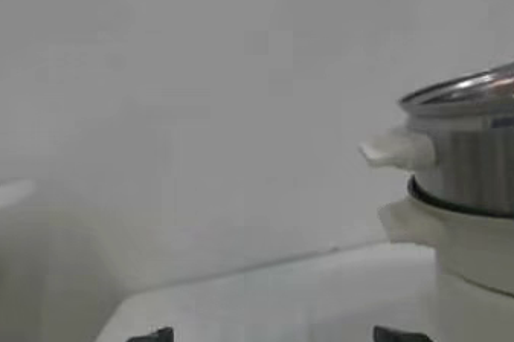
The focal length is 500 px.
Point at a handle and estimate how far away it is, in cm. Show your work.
Position in the image: (401, 150)
Edges: (360, 148), (433, 148)
Span in pixels = 433 - 360 = 73 px
Real span: about 5.6 cm
Distance = focal length * real span / span in pixels = 500 * 5.6 / 73 = 38.4 cm
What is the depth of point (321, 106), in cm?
68.9
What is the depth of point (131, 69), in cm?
69.4
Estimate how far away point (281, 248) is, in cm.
74.8
